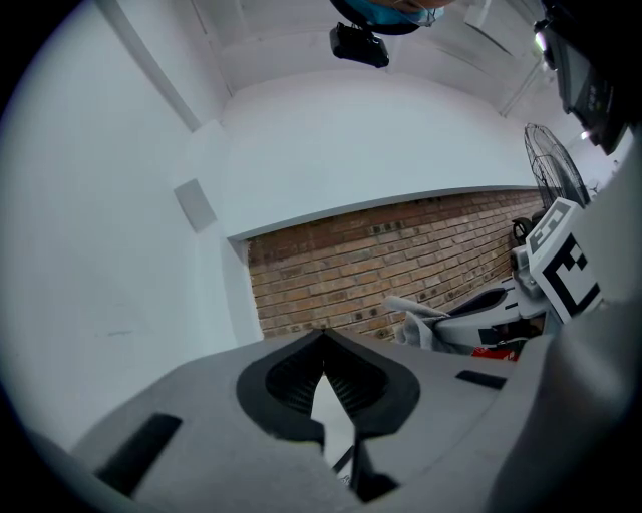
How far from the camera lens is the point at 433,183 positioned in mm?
673

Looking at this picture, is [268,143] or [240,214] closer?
[240,214]

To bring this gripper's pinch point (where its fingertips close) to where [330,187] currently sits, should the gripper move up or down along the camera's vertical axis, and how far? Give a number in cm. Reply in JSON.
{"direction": "up", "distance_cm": 38.0}

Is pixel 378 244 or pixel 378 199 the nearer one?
pixel 378 199

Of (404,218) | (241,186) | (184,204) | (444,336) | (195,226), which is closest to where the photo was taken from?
(444,336)

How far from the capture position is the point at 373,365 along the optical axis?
0.179ft

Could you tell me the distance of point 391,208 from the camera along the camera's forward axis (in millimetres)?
817

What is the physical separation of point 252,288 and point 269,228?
341mm

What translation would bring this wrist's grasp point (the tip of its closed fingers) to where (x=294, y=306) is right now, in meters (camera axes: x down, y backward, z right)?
(0.210, -0.638, -0.143)

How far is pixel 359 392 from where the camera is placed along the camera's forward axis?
6.1 centimetres

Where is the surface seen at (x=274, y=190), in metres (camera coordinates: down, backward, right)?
(-0.322, -0.700, -0.230)

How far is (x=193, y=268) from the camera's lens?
57.4 cm

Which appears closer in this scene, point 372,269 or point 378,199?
point 378,199

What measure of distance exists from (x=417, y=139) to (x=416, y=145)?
0.231 feet

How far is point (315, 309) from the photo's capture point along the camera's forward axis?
2.424ft

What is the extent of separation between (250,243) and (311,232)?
1.190ft

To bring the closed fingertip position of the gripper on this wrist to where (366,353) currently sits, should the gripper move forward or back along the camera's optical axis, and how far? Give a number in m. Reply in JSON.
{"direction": "back", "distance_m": 0.045}

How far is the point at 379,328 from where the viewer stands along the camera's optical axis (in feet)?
2.294

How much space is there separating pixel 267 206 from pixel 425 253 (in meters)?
0.887

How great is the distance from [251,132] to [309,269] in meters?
0.986

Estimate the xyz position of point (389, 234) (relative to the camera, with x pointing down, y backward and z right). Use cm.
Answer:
(-11.3, -78.9, 38.3)

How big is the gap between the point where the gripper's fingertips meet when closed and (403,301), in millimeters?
134

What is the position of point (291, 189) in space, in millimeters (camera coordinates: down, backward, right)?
(-321, -696, -143)

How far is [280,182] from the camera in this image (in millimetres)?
706

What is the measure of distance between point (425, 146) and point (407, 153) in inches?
7.31

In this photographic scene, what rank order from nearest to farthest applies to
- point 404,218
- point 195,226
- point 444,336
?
1. point 444,336
2. point 195,226
3. point 404,218

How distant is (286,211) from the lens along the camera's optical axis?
678 mm
